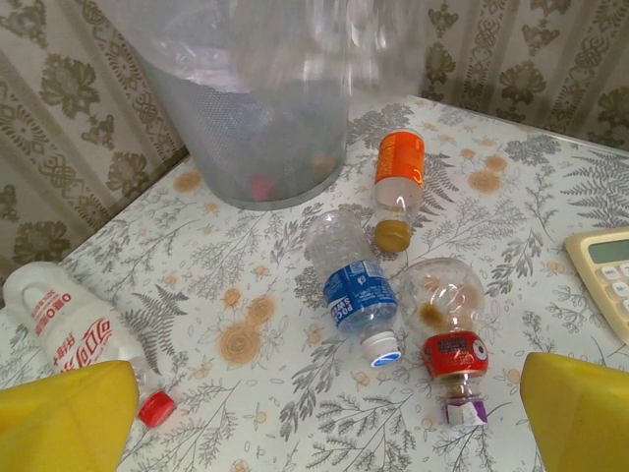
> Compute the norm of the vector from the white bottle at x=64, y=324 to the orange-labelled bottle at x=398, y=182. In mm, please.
Roughly 378 millimetres.
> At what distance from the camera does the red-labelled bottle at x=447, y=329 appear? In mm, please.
Its depth is about 346 millimetres.
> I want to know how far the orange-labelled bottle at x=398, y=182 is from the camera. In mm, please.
Somewhere near 441 millimetres.
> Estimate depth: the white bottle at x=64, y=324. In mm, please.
Somewhere near 370 millimetres.
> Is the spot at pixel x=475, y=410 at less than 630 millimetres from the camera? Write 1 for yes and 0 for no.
1
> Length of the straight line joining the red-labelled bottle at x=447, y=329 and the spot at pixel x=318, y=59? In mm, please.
271 millimetres or so.
